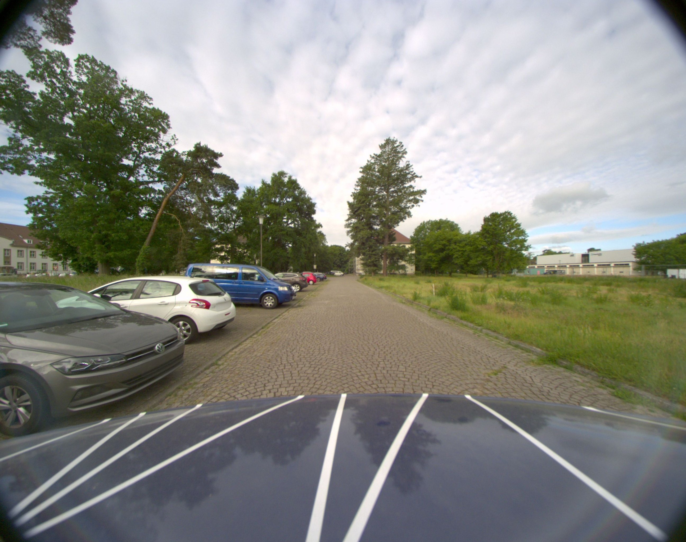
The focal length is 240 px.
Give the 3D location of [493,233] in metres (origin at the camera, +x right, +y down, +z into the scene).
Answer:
(23.93, -6.45, 38.70)

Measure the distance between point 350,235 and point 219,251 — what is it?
28.2 metres

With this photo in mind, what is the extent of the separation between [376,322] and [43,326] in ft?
24.1

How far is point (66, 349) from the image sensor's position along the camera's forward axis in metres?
2.66

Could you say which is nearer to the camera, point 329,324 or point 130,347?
point 130,347

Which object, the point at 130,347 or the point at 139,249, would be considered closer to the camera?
the point at 130,347

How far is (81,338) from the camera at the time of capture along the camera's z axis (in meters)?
2.96

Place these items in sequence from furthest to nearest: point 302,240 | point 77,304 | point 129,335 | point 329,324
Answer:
point 302,240, point 329,324, point 77,304, point 129,335

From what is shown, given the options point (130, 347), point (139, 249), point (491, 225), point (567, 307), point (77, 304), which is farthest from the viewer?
point (491, 225)

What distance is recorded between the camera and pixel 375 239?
52368 mm

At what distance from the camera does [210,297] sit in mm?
6415

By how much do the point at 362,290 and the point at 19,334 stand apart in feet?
66.1

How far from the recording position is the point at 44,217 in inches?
1701

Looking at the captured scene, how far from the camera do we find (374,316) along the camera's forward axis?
30.9ft

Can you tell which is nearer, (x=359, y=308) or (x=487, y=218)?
(x=359, y=308)

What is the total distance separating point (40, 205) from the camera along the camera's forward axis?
45189mm

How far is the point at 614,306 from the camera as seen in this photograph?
11.2m

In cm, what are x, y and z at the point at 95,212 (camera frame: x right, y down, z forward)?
(-2915, -716, 2827)

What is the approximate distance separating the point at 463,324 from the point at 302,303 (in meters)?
8.62

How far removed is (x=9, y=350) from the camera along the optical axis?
2474 millimetres

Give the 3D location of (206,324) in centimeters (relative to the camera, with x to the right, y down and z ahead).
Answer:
(-305, 112, 531)

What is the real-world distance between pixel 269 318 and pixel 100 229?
34.9m

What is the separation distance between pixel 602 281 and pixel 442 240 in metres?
31.3
